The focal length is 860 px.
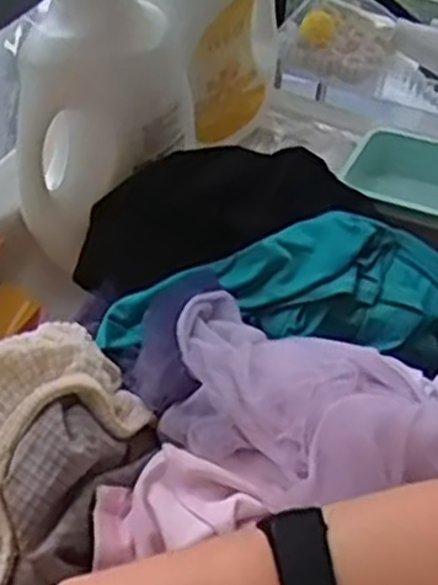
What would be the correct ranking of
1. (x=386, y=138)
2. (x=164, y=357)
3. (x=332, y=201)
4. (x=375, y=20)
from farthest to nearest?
(x=375, y=20) > (x=386, y=138) > (x=332, y=201) > (x=164, y=357)

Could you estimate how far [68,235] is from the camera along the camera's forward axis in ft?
2.41

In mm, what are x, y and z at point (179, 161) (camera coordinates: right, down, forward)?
(-32, -102, 679)

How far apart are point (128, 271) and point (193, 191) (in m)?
0.08

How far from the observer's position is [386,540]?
37.3cm

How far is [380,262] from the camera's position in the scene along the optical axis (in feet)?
2.17

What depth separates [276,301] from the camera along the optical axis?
25.33 inches

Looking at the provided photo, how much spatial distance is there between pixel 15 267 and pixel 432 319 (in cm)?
34.3

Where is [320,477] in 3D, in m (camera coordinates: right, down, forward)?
(0.057, 0.105, 0.502)

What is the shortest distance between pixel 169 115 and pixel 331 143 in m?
0.23

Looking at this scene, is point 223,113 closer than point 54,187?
No

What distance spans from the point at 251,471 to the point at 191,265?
7.36 inches

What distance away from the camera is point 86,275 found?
2.259 feet

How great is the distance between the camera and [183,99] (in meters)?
0.73

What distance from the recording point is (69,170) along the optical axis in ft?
2.30

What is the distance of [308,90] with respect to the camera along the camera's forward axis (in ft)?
3.04

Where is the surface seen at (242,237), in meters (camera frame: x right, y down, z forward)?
(0.017, -0.042, 0.659)

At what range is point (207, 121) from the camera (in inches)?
33.49

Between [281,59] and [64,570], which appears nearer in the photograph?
[64,570]

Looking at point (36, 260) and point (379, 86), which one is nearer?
point (36, 260)

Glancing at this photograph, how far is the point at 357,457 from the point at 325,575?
0.437 ft

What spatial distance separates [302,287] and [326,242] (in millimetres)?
43

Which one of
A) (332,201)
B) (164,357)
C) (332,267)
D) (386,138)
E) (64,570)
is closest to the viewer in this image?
(64,570)
